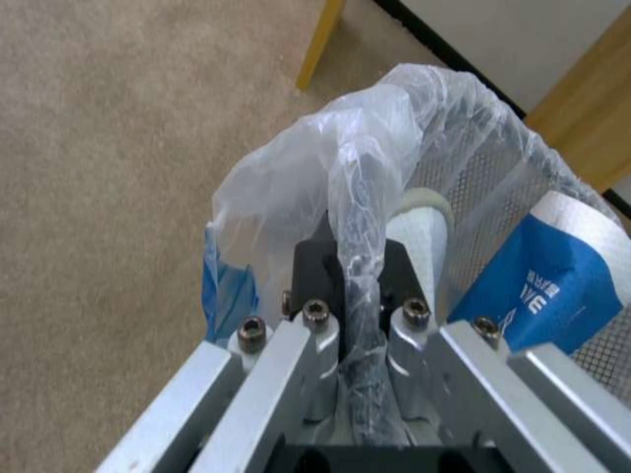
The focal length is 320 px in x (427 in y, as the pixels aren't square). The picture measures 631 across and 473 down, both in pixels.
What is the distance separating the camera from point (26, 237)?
0.38 meters

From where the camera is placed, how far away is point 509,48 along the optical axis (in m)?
1.18

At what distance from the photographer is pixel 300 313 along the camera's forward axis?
95mm

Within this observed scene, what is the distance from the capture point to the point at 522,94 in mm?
1240

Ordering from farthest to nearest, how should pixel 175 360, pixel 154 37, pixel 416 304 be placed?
1. pixel 154 37
2. pixel 175 360
3. pixel 416 304

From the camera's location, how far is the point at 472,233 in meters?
0.20

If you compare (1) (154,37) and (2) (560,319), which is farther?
(1) (154,37)

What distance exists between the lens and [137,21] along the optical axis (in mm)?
614

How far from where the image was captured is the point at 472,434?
72 millimetres

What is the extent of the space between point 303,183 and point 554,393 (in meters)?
0.10

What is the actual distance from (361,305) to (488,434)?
0.136 feet

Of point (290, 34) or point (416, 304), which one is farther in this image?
point (290, 34)

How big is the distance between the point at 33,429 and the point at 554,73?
5.106ft

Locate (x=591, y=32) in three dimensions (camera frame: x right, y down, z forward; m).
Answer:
(0.928, -0.519, 1.089)

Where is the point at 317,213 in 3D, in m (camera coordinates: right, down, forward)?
(0.001, -0.008, 0.143)

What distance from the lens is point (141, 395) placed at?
0.37 m

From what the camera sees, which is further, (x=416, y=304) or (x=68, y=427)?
(x=68, y=427)

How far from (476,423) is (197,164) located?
532mm

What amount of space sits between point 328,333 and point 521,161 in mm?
160

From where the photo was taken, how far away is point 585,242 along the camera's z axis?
161mm

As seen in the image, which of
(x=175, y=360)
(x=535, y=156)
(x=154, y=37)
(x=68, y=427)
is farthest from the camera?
(x=154, y=37)

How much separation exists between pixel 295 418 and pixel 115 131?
53.9 centimetres

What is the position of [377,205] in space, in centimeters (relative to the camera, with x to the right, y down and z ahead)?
(2.0, -0.8, 10.7)
